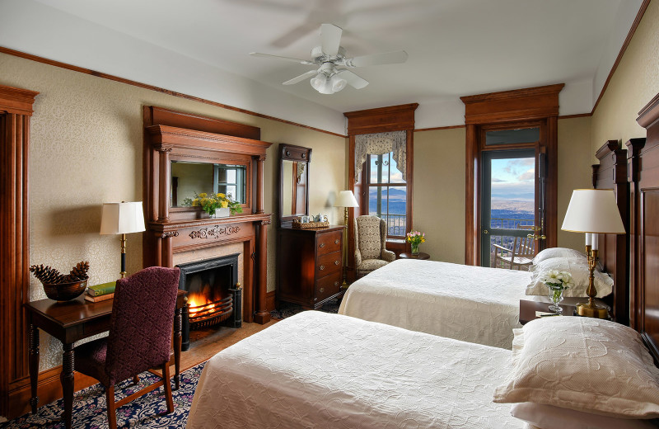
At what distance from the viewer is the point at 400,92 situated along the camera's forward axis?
4.88 metres

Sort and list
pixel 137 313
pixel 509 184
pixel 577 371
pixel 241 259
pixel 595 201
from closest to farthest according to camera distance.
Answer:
pixel 577 371 < pixel 595 201 < pixel 137 313 < pixel 241 259 < pixel 509 184

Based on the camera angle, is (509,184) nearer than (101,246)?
No

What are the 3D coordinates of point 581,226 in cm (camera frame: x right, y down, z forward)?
(134, 6, 198)

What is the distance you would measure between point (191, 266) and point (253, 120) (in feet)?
5.91

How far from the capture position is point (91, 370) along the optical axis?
2.33 m

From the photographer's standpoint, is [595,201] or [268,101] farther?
[268,101]

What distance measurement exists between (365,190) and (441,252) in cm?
159

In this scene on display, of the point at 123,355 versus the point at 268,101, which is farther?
the point at 268,101

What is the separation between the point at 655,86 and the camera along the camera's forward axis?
5.90 feet

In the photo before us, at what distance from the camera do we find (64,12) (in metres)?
2.68

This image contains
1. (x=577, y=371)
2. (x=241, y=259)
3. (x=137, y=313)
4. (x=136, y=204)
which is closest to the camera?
(x=577, y=371)

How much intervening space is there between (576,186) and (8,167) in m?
5.47

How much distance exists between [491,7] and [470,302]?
2131 millimetres

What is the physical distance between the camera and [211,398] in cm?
174

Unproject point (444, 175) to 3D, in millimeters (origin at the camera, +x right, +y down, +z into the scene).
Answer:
(1635, -557, 5320)

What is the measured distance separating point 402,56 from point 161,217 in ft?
7.79

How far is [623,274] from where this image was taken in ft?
7.16

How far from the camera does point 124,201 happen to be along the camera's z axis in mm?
3107

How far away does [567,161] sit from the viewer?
4547 mm

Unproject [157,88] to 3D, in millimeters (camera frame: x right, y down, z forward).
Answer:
(-1523, -1114, 3316)

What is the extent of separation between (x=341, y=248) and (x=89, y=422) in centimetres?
334

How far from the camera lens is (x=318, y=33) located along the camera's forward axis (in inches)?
119
